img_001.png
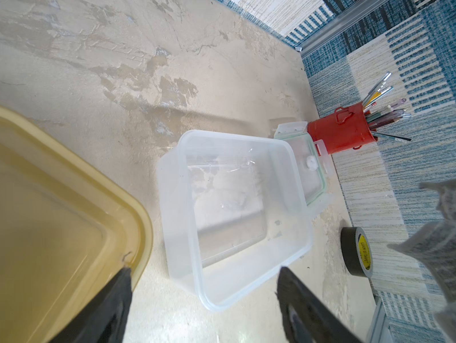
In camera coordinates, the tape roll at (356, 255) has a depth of 474mm.
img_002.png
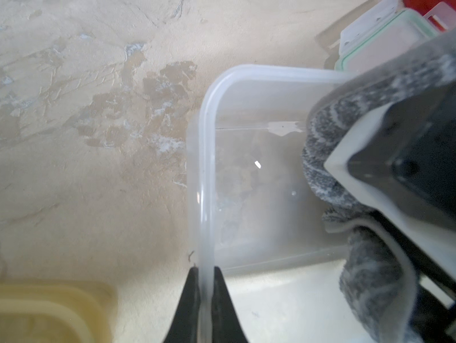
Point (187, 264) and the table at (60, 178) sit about 119mm from each other.
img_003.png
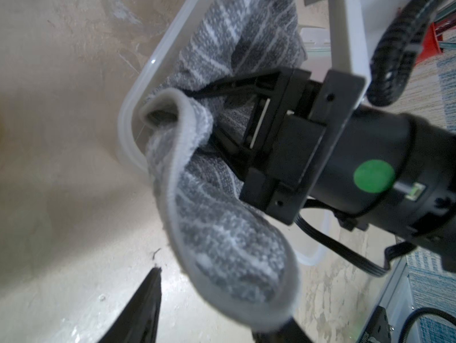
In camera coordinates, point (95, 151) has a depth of 123mm.
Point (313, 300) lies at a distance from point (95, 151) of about 309mm.
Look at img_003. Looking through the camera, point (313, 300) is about 277mm away.
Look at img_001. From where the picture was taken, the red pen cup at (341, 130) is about 444mm away.
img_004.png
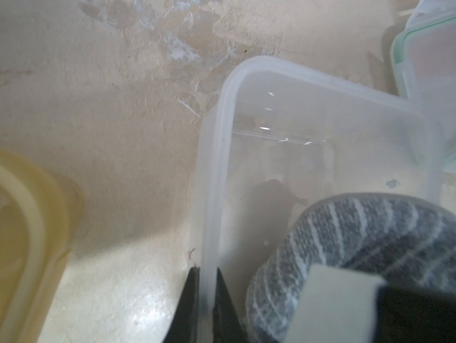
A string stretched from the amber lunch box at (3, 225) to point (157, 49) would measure 139mm.
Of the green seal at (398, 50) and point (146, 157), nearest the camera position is point (146, 157).
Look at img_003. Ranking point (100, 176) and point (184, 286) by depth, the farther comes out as point (184, 286).
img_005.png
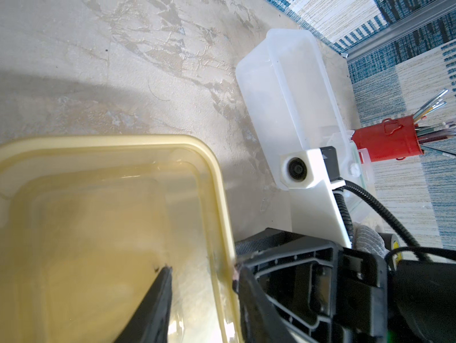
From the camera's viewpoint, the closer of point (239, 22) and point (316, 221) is point (316, 221).
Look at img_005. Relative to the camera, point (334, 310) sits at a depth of 132mm.
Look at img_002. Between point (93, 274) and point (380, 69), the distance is 200mm.
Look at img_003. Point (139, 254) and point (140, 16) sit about 177mm from each other.
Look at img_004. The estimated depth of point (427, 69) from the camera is 221mm.
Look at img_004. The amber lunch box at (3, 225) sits 96mm from the camera.
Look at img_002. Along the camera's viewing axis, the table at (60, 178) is 138mm out.
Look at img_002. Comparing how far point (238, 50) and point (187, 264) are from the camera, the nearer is point (187, 264).
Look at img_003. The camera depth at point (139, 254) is 138mm.
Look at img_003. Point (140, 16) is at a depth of 146mm.
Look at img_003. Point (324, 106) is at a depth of 88mm.
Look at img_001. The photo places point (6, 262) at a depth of 111mm.
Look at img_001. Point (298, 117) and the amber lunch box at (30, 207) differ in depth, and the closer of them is the amber lunch box at (30, 207).
